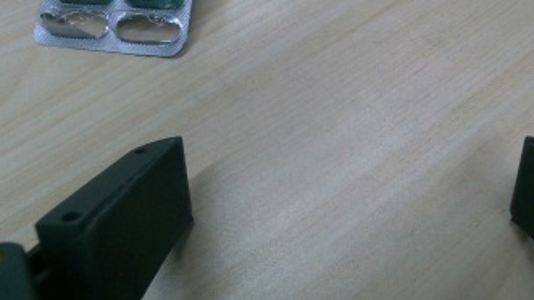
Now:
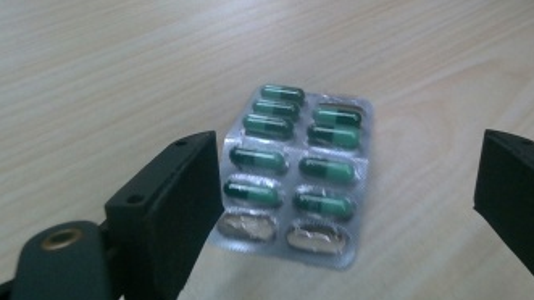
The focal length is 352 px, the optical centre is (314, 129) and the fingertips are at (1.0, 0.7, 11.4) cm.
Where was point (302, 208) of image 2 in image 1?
out of view
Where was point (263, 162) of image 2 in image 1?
out of view
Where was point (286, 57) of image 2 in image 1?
out of view
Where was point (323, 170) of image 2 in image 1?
out of view
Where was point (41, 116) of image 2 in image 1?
out of view
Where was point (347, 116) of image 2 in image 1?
out of view
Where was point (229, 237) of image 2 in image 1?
[59, 36]
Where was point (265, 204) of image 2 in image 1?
out of view
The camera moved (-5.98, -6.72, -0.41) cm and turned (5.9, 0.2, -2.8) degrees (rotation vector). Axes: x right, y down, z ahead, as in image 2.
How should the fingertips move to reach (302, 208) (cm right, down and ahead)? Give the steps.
Match in image 1: out of view, so can't triangulate
Depth by eye: about 13.4 cm
Right of the camera = (x - centre x) * depth / focal length = (302 - 314) * 13.4 / 352 = -0.5 cm
Down from the camera = (y - centre y) * depth / focal length = (208 - 129) * 13.4 / 352 = 3.0 cm
Offset = (right, down, depth) - fingertips = (-0.5, 3.0, 13.4) - (1.0, 0.7, 11.4) = (-1.5, 2.3, 2.0) cm
If I closed now, would that point be between the fingertips? no
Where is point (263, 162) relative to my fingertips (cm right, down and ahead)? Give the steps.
Match in image 1: out of view, so can't triangulate
Depth by eye: about 14.0 cm
Right of the camera = (x - centre x) * depth / focal length = (263 - 314) * 14.0 / 352 = -2.0 cm
Down from the camera = (y - centre y) * depth / focal length = (162 - 129) * 14.0 / 352 = 1.3 cm
Offset = (right, down, depth) - fingertips = (-2.0, 1.3, 14.0) - (1.0, 0.7, 11.4) = (-3.0, 0.6, 2.6) cm
If I closed now, would that point be between the fingertips? no
